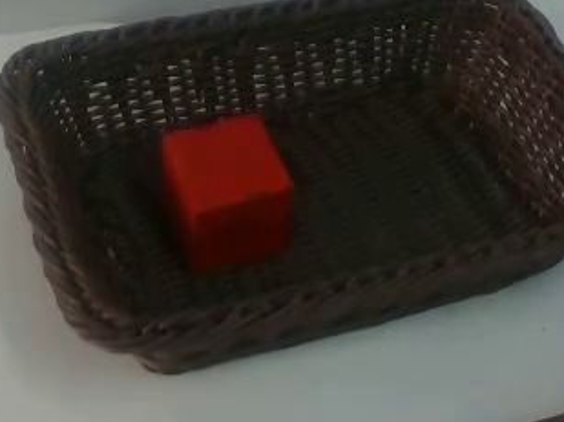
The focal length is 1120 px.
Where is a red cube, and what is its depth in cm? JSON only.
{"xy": [230, 190], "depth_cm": 51.1}
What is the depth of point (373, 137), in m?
0.616
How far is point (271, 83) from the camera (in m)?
0.606
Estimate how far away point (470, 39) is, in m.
0.629
